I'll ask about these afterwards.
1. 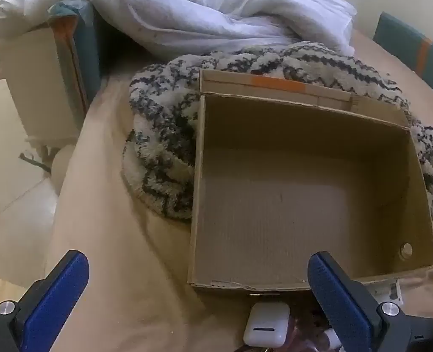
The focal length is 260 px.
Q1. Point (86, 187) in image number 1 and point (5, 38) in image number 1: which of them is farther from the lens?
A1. point (5, 38) in image number 1

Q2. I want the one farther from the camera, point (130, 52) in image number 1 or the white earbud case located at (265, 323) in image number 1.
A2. point (130, 52) in image number 1

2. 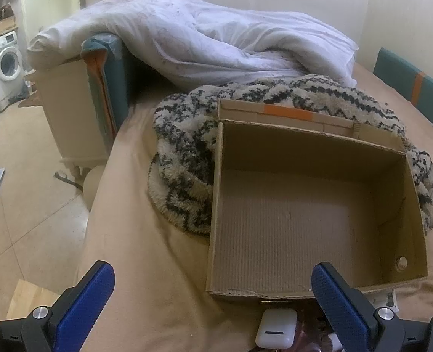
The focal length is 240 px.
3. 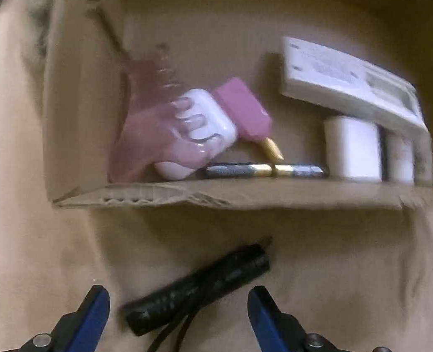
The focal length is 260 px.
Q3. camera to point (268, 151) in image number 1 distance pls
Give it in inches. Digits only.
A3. 13.9

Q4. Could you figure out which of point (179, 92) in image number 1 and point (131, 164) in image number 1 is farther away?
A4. point (179, 92) in image number 1

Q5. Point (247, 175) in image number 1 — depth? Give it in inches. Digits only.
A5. 13.4

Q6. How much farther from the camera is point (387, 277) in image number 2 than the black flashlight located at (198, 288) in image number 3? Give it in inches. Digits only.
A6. 5.7

